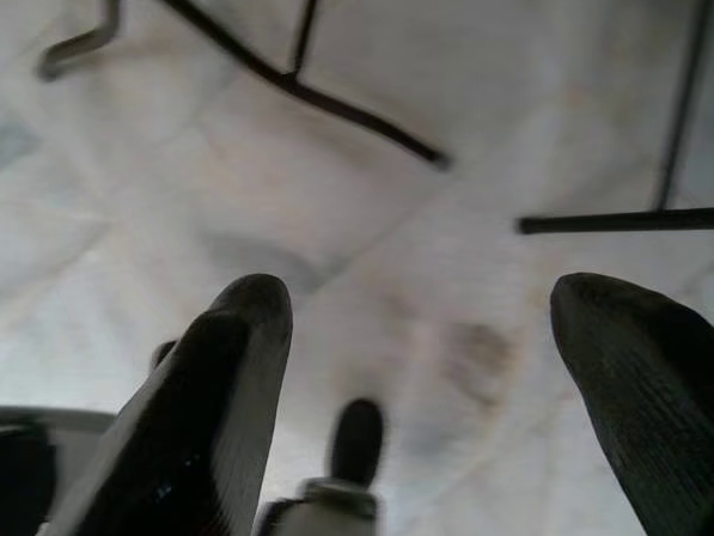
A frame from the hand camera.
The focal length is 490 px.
Q: How far away does the point at 250,134 sit from the point where this was shot in cm? Format: JSON
A: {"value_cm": 76.5}
Q: Depth to the point at 665,312, please. Use cm. Format: JSON
A: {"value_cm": 7.3}
Q: How far away does the point at 501,389 sit from the point where this was shot in cm? Format: JSON
A: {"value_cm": 64.7}
Q: I want to know how far the point at 257,131 is from the camera. Use cm. Format: JSON
A: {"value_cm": 76.5}
Q: Depth to the point at 684,433, please. Use cm. Format: JSON
A: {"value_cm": 6.1}
